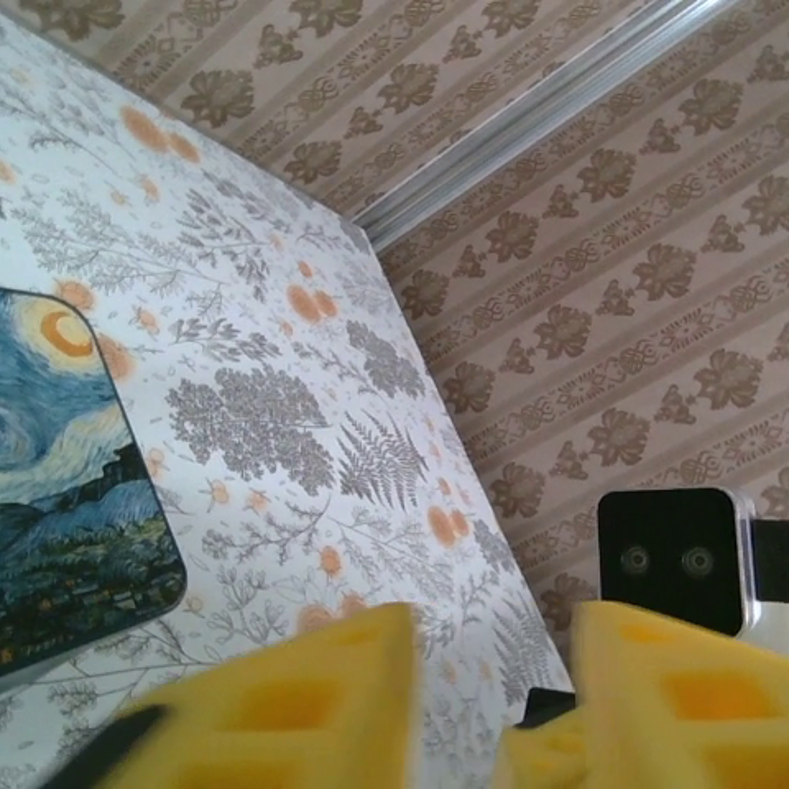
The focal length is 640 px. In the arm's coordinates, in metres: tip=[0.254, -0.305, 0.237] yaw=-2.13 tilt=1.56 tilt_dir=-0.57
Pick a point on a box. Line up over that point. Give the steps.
Box: at (30, 495)
Where the gripper would land: left of the image
Offset right in the image: about -0.048 m, after correcting for the viewing angle (in raw pixels, the point is right of the landing spot)
Offset up in the image: about 0.093 m
Image right, in the arm's axes = (cos(yaw), sin(yaw)) = (cos(-2.13), sin(-2.13)) = (-0.531, -0.848)
Image up, in the arm's axes = (-sin(yaw), cos(yaw)) = (0.848, -0.531)
Move = offset right * image right + offset up * image up = -0.048 * (-0.531, -0.848) + 0.093 * (0.848, -0.531) = (0.104, -0.009) m
New position = tip + move = (0.254, -0.305) + (0.104, -0.009) = (0.358, -0.314) m
Distance to move = sqrt(0.104^2 + (-0.009)^2) = 0.104 m
Lined up already (within 0.02 m)? 0.104 >= 0.02, so no
